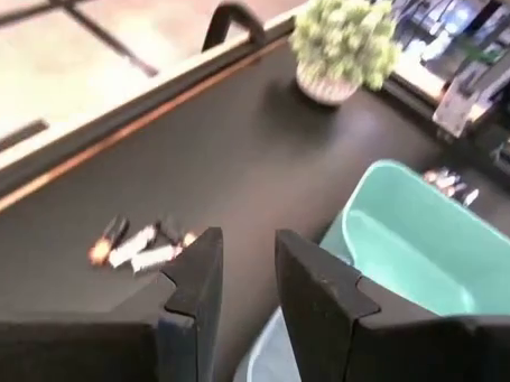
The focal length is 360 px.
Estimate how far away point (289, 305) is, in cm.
8.8
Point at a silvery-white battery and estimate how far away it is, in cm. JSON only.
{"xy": [136, 243], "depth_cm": 32.4}
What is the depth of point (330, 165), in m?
0.481
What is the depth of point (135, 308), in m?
0.061
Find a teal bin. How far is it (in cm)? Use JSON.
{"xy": [405, 234], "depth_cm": 42.1}
